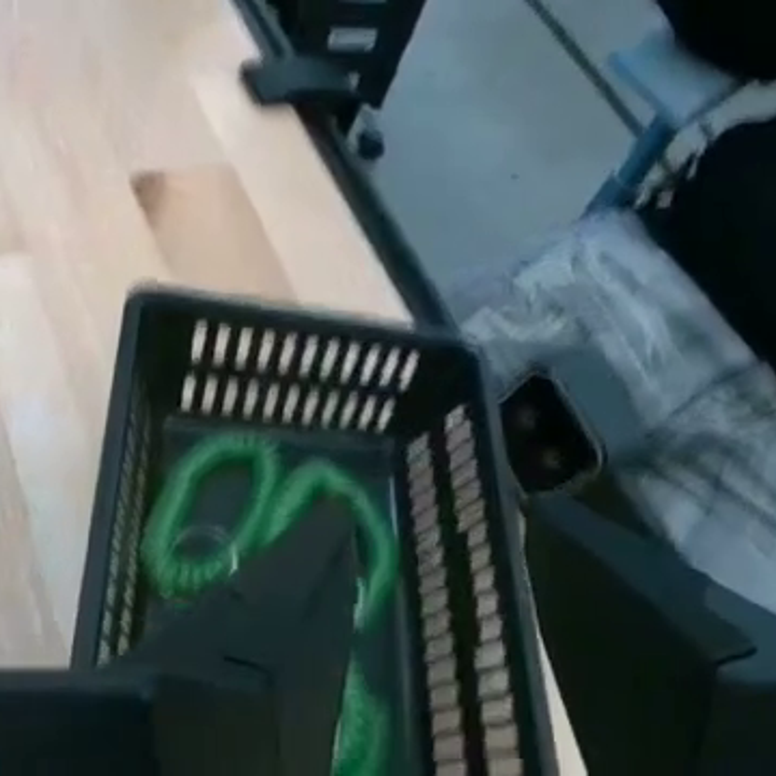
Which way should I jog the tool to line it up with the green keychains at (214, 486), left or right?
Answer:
left
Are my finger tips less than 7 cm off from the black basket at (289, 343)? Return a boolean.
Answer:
false
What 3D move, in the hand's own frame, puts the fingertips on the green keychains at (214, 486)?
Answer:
left by 6.1 cm, down by 5.0 cm, forward by 10.6 cm
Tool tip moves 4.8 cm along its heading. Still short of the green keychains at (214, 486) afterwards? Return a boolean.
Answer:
true
